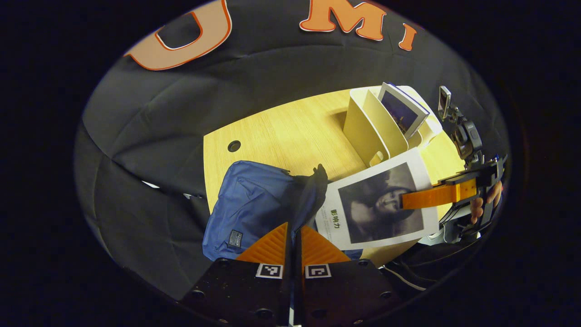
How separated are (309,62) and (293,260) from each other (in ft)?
1.776

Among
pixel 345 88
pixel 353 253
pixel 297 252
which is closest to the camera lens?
pixel 297 252

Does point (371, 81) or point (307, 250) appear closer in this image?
point (307, 250)

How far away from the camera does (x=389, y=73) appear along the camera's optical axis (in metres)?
0.373

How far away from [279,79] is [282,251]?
1.752 ft

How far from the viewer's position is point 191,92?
323mm

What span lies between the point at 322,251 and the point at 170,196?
0.868 m

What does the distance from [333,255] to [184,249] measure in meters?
0.780

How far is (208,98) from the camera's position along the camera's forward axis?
1.256 ft

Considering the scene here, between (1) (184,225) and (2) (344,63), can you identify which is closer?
(2) (344,63)

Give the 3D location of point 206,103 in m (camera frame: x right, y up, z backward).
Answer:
(-0.290, 0.243, -0.397)

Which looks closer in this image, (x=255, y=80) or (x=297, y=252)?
(x=297, y=252)

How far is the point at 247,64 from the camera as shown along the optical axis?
324 millimetres

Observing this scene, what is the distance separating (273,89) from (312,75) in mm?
156

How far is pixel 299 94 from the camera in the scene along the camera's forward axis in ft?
1.718

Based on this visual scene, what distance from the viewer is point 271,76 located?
1.322 ft

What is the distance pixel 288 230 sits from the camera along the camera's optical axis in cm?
12.0

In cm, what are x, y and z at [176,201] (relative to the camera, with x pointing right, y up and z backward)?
(-65.5, -23.4, -62.0)

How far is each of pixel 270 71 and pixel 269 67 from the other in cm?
2.0

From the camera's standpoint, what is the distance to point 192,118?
0.418m

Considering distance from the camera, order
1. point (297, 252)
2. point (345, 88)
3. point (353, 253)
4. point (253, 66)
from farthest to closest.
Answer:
point (345, 88) → point (253, 66) → point (353, 253) → point (297, 252)

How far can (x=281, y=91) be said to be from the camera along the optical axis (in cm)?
48.5

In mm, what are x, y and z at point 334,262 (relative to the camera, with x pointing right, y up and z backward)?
(26, -66, -65)
